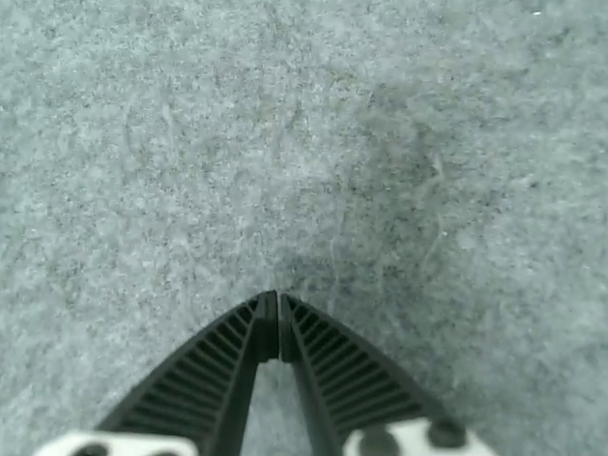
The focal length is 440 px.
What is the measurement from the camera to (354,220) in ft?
0.55

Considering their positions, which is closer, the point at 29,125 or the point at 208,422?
the point at 208,422

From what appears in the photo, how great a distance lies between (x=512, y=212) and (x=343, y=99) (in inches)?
3.14

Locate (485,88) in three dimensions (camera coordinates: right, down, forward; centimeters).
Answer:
(7.5, -5.7, 18.0)

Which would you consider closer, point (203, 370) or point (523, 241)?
point (203, 370)

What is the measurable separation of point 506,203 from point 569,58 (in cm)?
7.2

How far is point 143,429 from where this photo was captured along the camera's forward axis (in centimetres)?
7.9

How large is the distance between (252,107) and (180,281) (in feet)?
0.25

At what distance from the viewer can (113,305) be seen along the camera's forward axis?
6.35 inches

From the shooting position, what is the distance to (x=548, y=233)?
161mm

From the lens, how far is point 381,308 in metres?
0.16

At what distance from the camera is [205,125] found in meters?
0.18

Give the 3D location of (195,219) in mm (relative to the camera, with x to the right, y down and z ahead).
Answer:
(-42, -3, 170)

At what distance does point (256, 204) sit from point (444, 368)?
3.54 inches

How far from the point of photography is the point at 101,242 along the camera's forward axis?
0.554 feet

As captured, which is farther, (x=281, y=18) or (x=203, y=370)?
(x=281, y=18)

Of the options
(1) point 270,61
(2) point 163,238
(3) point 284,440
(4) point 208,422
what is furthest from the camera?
(1) point 270,61

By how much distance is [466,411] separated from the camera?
14.4 centimetres

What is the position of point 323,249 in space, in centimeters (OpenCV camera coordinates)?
(0.7, 0.8, 16.3)

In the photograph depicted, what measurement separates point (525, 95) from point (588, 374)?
10.8 cm

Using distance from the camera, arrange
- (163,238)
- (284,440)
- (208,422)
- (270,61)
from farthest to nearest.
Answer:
(270,61), (163,238), (284,440), (208,422)

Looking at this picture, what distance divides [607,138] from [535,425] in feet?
0.37

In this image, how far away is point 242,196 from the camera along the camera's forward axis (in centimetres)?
17.2
